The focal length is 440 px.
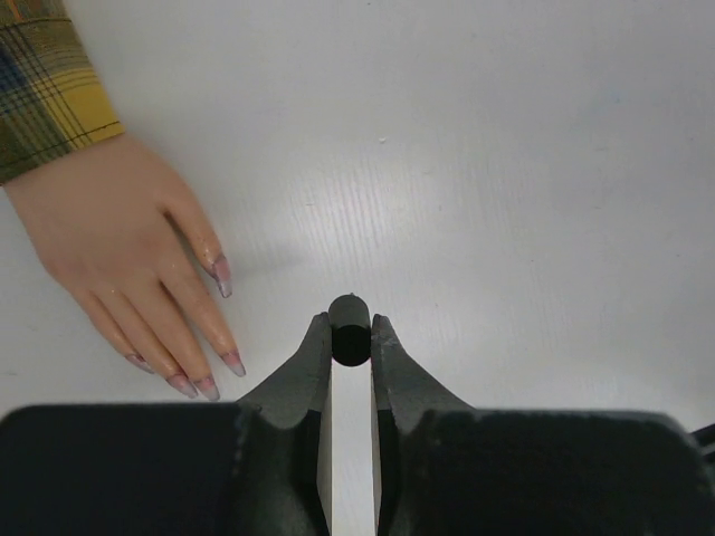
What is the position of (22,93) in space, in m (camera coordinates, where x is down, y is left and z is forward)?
(-0.083, 0.154, 0.198)

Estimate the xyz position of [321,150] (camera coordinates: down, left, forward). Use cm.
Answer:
(-7.8, 2.4, 27.5)

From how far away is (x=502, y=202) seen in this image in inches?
12.24

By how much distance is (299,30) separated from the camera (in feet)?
0.854

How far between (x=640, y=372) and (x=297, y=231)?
0.313m

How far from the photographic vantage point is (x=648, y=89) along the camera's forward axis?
1.060 ft

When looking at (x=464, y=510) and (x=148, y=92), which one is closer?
(x=464, y=510)

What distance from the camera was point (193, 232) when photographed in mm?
247

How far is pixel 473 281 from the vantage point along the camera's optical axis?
316 millimetres

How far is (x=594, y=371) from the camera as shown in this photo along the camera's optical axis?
35.7 cm

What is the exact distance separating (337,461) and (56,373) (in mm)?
191

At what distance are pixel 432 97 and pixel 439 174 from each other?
0.050 metres

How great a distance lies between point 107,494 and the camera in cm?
3.1

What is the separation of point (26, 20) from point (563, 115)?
318 mm

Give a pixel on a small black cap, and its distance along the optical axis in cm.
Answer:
(350, 319), 14.7 cm

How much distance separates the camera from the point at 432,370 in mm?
321

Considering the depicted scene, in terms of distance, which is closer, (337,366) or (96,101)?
(96,101)

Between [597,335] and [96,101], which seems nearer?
[96,101]
